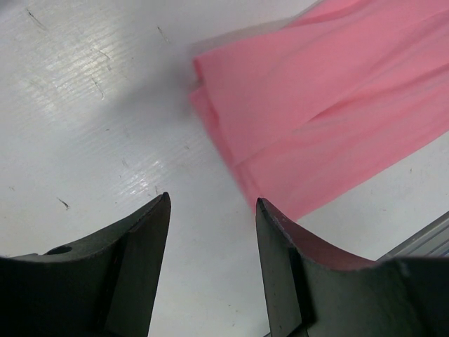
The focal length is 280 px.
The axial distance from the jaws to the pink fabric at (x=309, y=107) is 13.6 cm.
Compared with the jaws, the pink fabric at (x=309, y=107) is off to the right.
